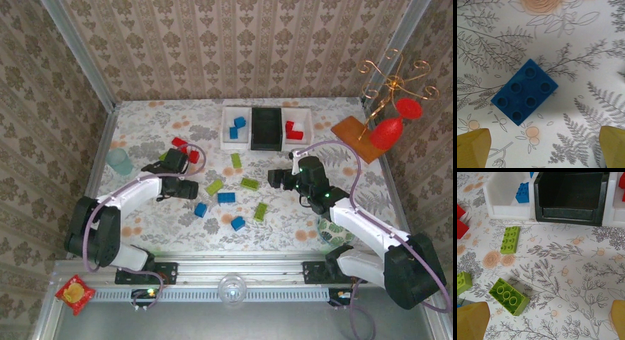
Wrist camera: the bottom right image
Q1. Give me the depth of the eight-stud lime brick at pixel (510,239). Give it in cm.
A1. 29 centimetres

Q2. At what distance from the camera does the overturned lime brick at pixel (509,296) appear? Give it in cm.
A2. 22 centimetres

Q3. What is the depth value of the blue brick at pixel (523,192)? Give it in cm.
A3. 32 centimetres

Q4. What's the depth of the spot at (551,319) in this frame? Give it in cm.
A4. 20 centimetres

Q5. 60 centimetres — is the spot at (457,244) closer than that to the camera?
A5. Yes

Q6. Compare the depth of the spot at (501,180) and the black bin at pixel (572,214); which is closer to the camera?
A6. The black bin at pixel (572,214)

